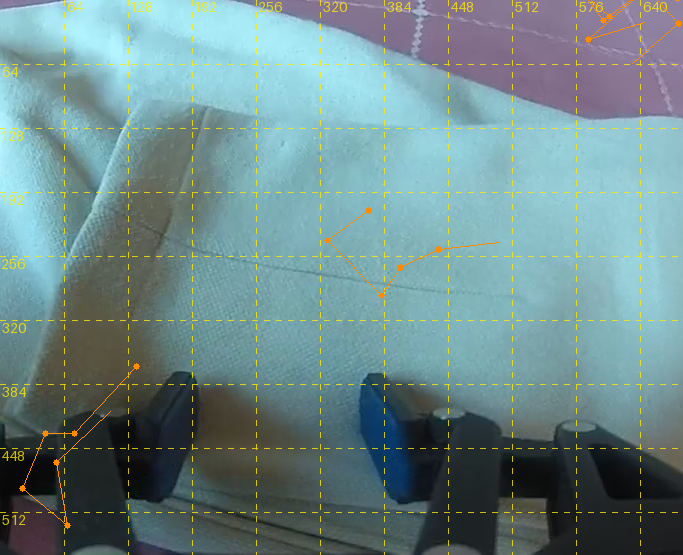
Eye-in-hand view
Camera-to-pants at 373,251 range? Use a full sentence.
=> Seen from the camera, the pants at 373,251 lie at a depth of 0.187 m.
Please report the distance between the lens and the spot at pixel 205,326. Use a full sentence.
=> The estimated depth of the spot at pixel 205,326 from the camera is 0.168 m.
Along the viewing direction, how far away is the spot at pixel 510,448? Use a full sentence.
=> The z-distance from the camera to the spot at pixel 510,448 is 0.096 m.
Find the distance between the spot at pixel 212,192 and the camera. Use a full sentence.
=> The z-distance from the camera to the spot at pixel 212,192 is 0.192 m.
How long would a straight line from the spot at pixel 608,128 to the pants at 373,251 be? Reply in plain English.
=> Straight-line distance, the spot at pixel 608,128 to the pants at 373,251: 0.111 m.
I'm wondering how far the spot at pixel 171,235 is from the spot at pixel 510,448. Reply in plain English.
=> Straight-line distance, the spot at pixel 510,448 to the spot at pixel 171,235: 0.125 m.
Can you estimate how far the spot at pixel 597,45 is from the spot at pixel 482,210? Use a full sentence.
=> The 3D distance between the spot at pixel 482,210 and the spot at pixel 597,45 comes to 0.199 m.
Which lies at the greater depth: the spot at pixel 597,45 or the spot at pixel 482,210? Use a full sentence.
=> Of the spot at pixel 597,45 and the spot at pixel 482,210, the one farther from the camera is the spot at pixel 597,45.
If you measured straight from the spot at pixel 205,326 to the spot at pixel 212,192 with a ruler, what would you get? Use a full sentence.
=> distance from the spot at pixel 205,326 to the spot at pixel 212,192 is roughly 0.048 m
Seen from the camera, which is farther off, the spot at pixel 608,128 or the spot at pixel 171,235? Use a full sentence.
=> Between the spot at pixel 171,235 and the spot at pixel 608,128, the one that lies farther from the camera is the spot at pixel 608,128.
